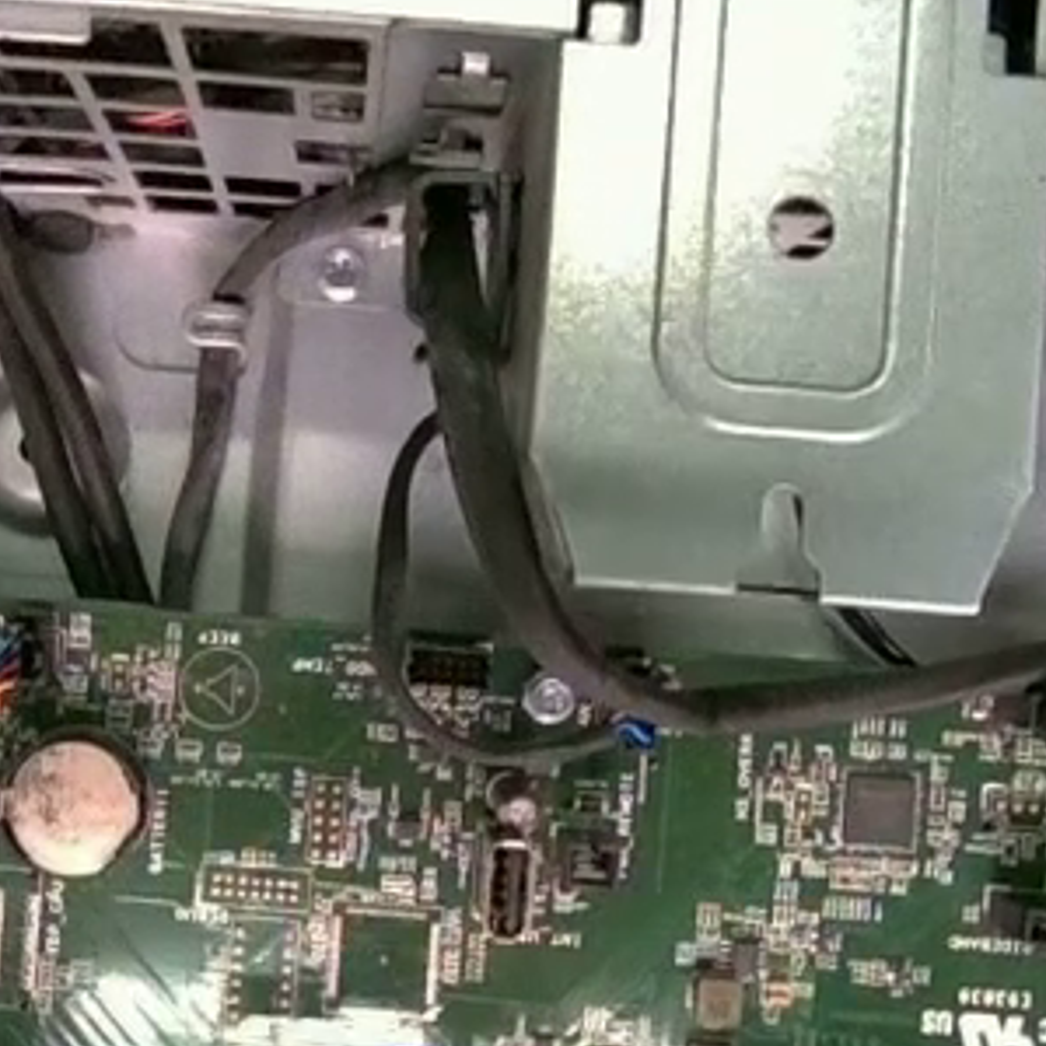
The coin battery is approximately 0.9 inches in width.
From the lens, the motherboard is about 8.3 inches away.
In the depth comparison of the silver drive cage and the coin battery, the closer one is the silver drive cage.
